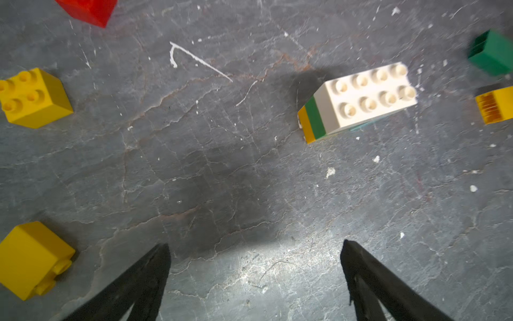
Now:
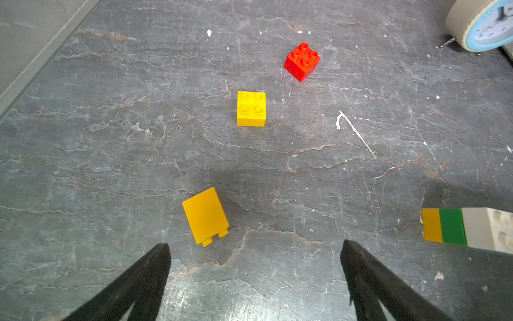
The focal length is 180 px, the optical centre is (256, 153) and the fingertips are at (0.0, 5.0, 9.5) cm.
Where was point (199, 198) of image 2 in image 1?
[1, 249]
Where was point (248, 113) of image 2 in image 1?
[21, 107]
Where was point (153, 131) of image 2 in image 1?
out of view
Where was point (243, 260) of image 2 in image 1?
[109, 276]
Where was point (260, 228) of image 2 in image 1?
[116, 232]
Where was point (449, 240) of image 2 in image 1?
[317, 135]
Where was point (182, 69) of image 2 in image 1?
out of view
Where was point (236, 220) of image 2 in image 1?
[83, 240]
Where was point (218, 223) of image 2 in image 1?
[41, 263]
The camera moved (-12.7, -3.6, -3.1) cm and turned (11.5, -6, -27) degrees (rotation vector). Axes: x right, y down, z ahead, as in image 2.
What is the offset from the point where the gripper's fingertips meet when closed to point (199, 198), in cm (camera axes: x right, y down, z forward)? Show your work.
Match in image 1: (1, 249)
Lens distortion: small
Corrected for the turn = (1, 249) rotated by (-11.5, 6, 27) degrees = (18, 163)
Shift in x = 18 - 199 = -181 px
Pixels from centre = 18 - 256 = -238 px
Depth = (focal length * move right - pixels from centre * move ahead) / shift = (180 * (-12.7) - (-238) * (-3.1)) / (-181) = (-2286 - 737.8) / (-181) = -3023.8 / (-181) = 16.7 cm
Right of the camera ~ -5.2 cm
Down from the camera ~ 3.9 cm
From the fingertips = (right, down, depth) - fingertips = (-5.2, 3.9, 16.7) - (0.0, 5.0, 9.5) = (-5.2, -1.1, 7.2) cm
Between the fingers? no
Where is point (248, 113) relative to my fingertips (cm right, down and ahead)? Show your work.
Match in image 1: (21, 107)
Lens distortion: small
Corrected for the turn = (21, 107) rotated by (-11.5, 6, 27) degrees = (109, 66)
Shift in x = 109 - 248 = -139 px
Pixels from centre = 109 - 256 = -147 px
Depth = (focal length * move right - pixels from centre * move ahead) / shift = (180 * (-12.7) - (-147) * (-3.1)) / (-139) = (-2286 - 455.7) / (-139) = -2741.7 / (-139) = 19.7 cm
Right of the camera ~ -0.8 cm
Down from the camera ~ -4.1 cm
From the fingertips = (right, down, depth) - fingertips = (-0.8, -4.1, 19.7) - (0.0, 5.0, 9.5) = (-0.8, -9.1, 10.2) cm
Between the fingers? no
